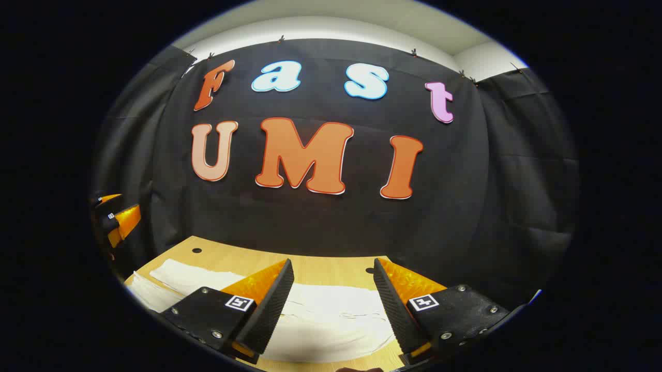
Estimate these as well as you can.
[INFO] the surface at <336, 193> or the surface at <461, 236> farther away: The surface at <461, 236>
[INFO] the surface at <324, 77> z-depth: 56.4 centimeters
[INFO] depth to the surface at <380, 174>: 67.1 centimeters
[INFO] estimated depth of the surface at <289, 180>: 63.3 centimeters
